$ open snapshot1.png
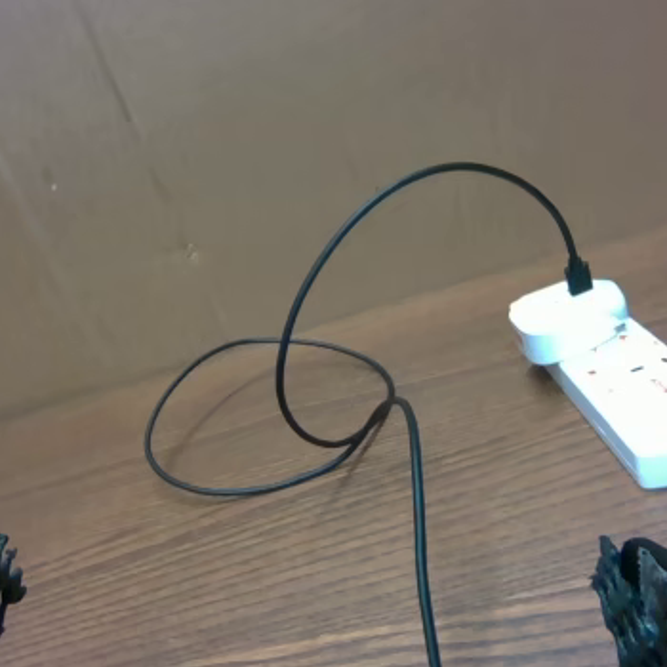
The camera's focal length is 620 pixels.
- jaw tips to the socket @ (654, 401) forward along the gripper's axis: 8.7 inches
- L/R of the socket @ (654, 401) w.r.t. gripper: right
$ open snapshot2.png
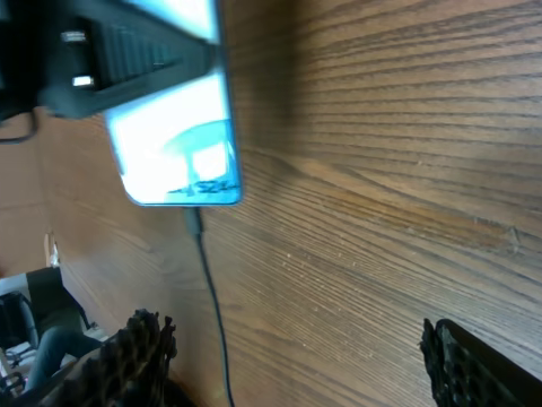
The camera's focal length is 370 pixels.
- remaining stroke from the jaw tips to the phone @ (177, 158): 5.2 inches
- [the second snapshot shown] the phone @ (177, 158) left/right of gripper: left
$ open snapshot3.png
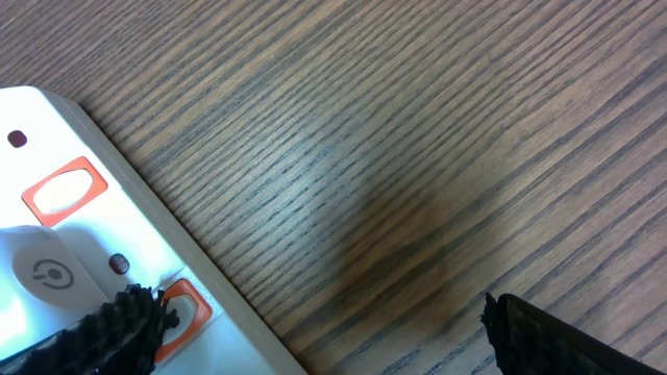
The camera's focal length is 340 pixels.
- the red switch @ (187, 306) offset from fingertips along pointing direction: 0.4 inches
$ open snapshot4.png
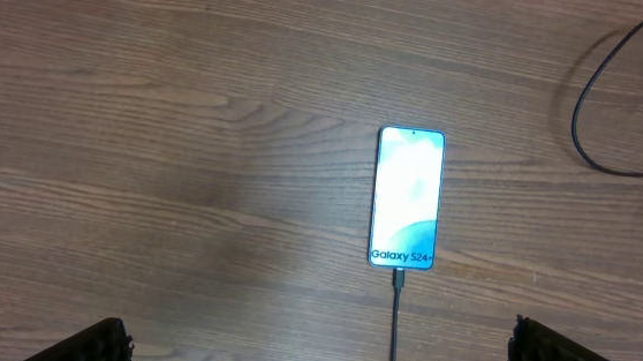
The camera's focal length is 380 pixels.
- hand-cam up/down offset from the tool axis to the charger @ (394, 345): 10.2 inches down
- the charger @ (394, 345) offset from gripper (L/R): 3.9 inches to the right
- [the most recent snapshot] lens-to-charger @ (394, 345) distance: 17.0 inches
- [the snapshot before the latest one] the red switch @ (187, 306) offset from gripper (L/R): 1.8 inches to the left
